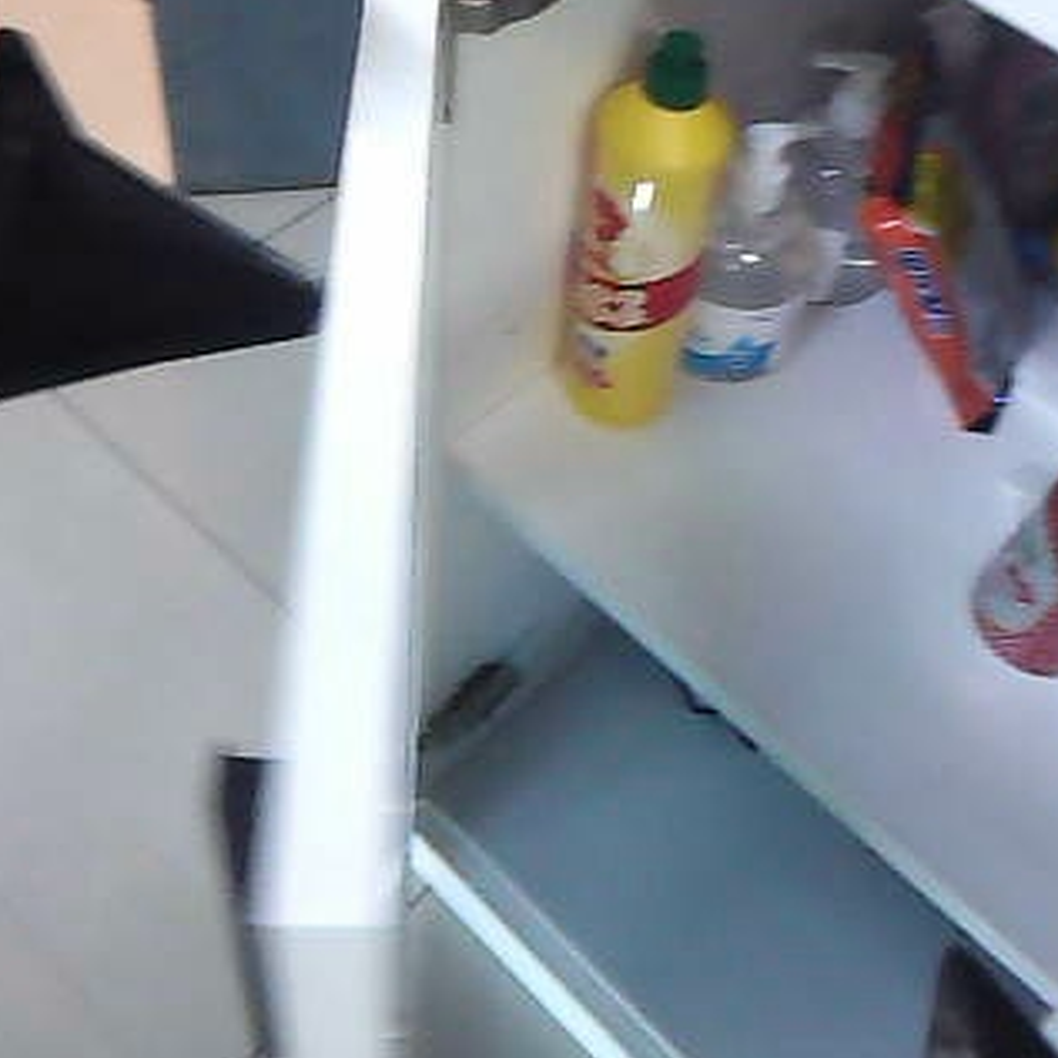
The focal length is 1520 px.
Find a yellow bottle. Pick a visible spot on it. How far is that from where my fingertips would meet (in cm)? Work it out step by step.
Where the fingertips would meet: at (442, 976), depth: about 9.6 cm
Yellow bottle: at (657, 135), depth: about 65.4 cm
Forward = object depth - fingertip depth = 65.4 - 9.6 = 55.8 cm
Right of the fingertips: about 4.0 cm
Down from the fingertips: about -14.4 cm
Straight-line distance = sqrt(forward^2 + right^2 + down^2) = sqrt(55.8^2 + 4.0^2 + (-14.4)^2) = 57.8 cm
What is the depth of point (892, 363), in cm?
84.9
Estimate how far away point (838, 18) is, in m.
0.795
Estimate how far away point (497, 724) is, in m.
1.109
